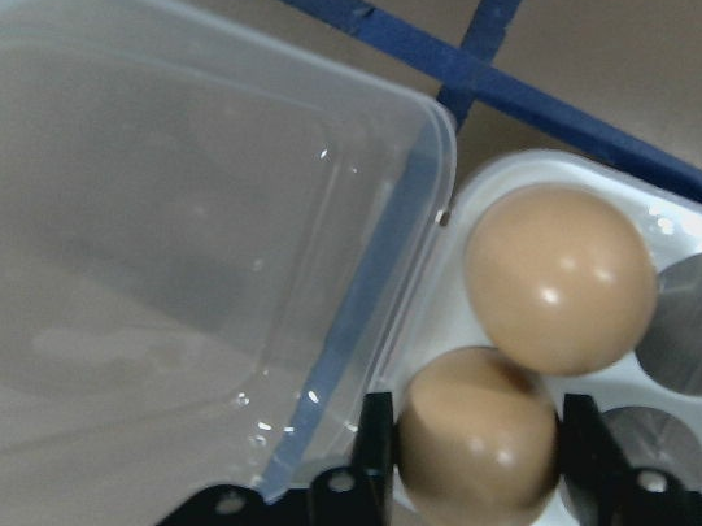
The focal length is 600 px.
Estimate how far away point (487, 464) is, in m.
0.132
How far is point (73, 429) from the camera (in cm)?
19.4
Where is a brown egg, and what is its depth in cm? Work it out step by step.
Pixel: (476, 424)
Opposite edges: (400, 445), (556, 445)
Size in the image = 556 - 400 = 156 px
Actual size ≈ 3.6 cm
Distance from the camera = focal length × actual size / size in the image = 600 × 3.6 / 156 = 13.8 cm
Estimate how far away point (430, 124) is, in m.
0.173
